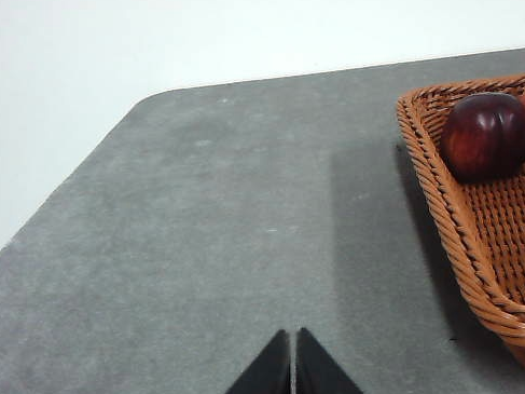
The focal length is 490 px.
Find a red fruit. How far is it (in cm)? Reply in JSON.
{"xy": [483, 145], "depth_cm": 34.4}
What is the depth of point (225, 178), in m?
0.461
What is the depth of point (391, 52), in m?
0.682
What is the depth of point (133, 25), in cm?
67.6
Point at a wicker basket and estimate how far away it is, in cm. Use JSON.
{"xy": [505, 230], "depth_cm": 32.1}
